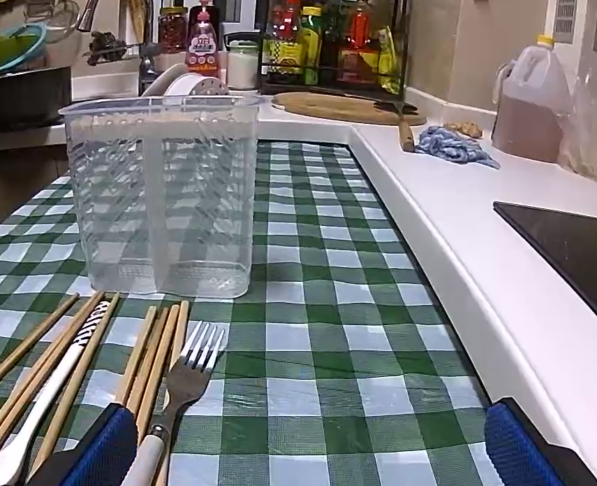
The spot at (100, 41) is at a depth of 101.3 cm.
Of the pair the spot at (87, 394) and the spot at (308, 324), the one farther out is the spot at (308, 324).
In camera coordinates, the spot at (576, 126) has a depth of 66.3 cm.
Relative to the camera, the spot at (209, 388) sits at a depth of 24.7 cm.
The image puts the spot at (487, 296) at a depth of 26.0 cm.
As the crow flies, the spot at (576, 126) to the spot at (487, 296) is 62.3 cm.
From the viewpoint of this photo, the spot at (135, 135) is 28.1 cm away.
